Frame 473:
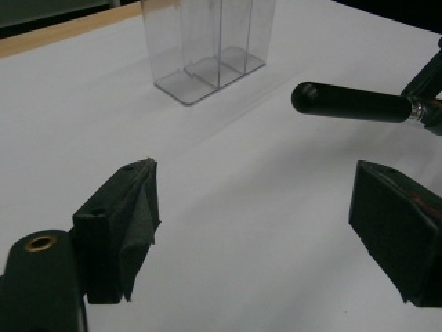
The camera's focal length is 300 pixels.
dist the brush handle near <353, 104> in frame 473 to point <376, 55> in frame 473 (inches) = 11.1
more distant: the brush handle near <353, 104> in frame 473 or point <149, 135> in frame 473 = point <149, 135> in frame 473
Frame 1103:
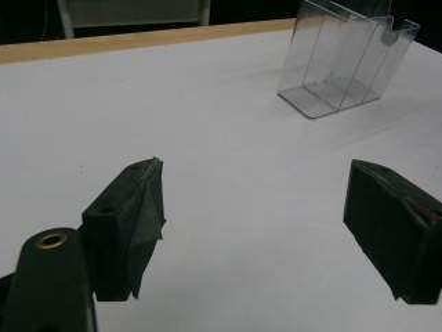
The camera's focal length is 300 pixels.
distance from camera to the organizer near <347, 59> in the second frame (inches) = 10.8
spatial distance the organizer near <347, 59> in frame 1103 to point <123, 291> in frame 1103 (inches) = 10.9
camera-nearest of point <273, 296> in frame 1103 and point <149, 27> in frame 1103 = point <273, 296> in frame 1103
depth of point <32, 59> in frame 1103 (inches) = 13.6
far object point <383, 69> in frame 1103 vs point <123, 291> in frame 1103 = point <383, 69> in frame 1103
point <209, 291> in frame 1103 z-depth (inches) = 6.7
